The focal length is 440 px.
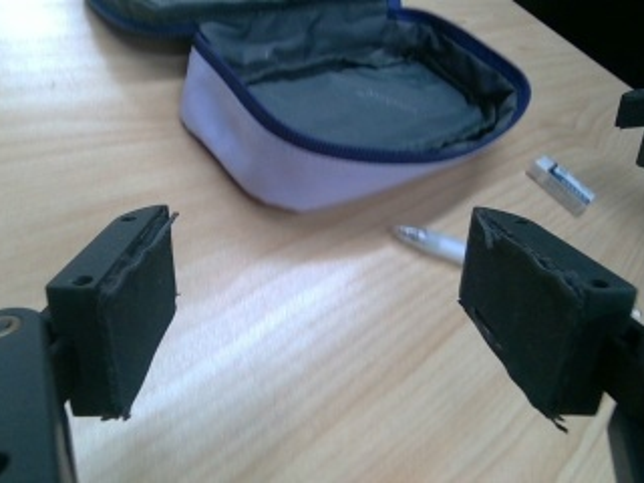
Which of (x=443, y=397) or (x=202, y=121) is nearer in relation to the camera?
(x=443, y=397)

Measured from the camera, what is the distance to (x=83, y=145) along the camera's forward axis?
193 millimetres

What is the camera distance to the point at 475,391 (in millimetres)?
190

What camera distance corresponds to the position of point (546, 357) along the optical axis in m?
0.079

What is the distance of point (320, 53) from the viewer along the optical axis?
297 mm

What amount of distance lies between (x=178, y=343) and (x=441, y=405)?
0.108 m

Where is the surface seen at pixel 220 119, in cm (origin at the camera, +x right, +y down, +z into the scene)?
(-4.7, -5.6, 19.9)

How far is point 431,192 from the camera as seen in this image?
0.867ft

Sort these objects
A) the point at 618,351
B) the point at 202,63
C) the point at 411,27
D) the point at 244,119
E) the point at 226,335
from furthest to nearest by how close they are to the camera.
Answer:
the point at 411,27 → the point at 202,63 → the point at 244,119 → the point at 226,335 → the point at 618,351

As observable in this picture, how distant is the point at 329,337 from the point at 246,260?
48mm

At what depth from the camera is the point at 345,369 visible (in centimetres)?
17.4

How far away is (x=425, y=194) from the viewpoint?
26.1cm

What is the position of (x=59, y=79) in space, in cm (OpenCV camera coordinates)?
(-13.4, -8.3, 21.2)

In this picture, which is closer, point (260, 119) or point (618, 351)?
point (618, 351)

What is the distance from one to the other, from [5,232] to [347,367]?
0.465 feet

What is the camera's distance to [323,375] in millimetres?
170

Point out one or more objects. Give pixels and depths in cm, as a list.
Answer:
- pen [431,242]: 22.6 cm
- open case [349,111]: 27.4 cm

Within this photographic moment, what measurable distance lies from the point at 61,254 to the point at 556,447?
21.5 cm
